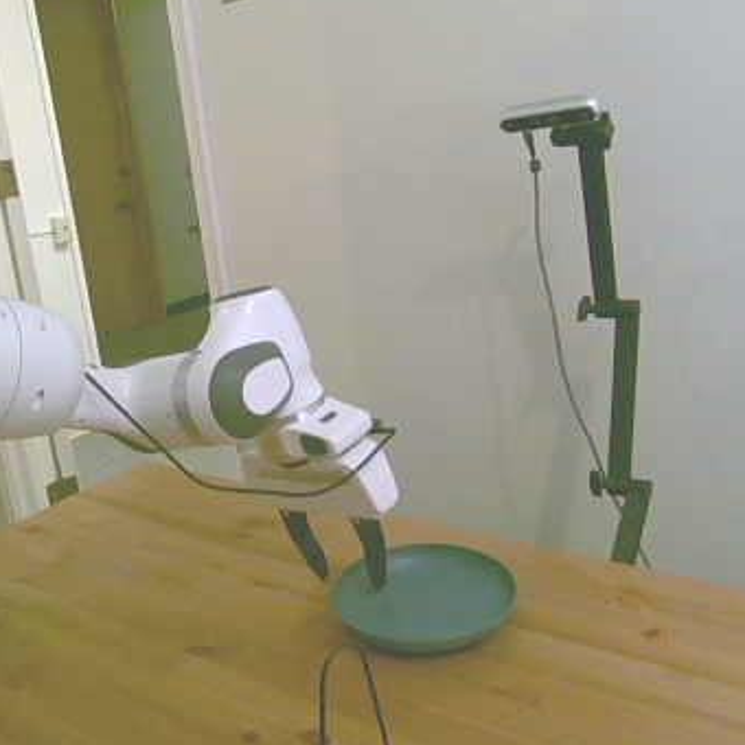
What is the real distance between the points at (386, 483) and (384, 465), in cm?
1.7
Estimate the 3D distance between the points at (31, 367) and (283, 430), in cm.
32.9
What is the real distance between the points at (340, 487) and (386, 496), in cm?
4.9
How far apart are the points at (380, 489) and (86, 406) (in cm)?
29.7
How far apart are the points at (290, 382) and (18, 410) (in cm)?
30.0
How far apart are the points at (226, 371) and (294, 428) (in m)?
0.121
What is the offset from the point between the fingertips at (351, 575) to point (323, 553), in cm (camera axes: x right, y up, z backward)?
-3.0, 1.8, -2.8
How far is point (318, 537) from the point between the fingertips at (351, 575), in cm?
5.6
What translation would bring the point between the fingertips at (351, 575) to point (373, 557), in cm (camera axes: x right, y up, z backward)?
1.8, 3.2, 5.4
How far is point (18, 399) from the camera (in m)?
0.604
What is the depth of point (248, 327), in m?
0.832
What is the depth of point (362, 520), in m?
0.891
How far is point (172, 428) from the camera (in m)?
0.820
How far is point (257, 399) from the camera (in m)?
0.796
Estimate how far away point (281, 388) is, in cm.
82.0
